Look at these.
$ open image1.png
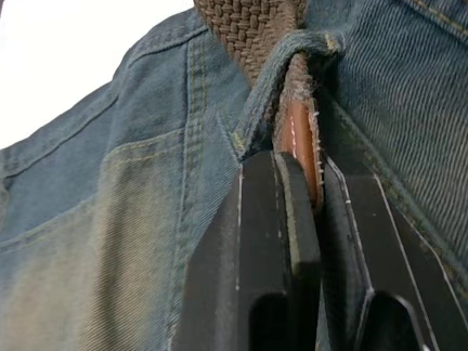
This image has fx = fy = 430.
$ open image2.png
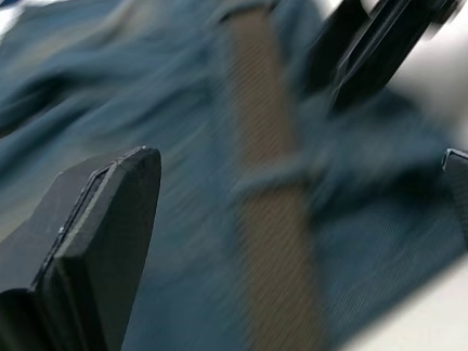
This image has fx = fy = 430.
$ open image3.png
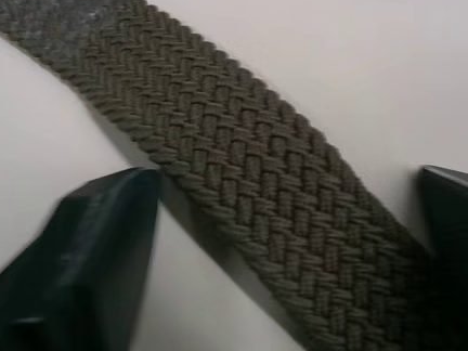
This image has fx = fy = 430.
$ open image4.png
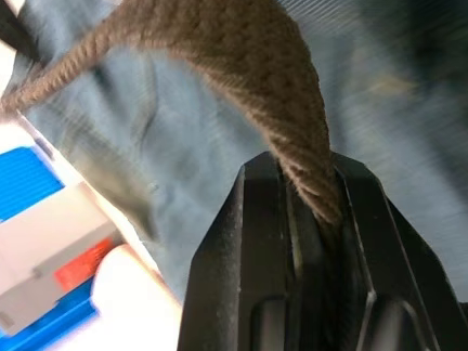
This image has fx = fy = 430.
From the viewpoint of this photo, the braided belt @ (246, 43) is 0.063 metres away.
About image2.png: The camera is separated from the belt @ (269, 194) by 0.209 metres.
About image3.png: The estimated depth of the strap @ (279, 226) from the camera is 0.081 metres.
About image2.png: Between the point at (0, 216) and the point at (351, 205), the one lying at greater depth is the point at (0, 216).
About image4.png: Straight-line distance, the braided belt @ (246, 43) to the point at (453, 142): 0.077 metres.
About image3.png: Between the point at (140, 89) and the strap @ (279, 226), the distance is 0.044 metres.
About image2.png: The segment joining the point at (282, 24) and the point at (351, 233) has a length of 0.178 metres.
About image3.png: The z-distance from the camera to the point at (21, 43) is 0.117 metres.
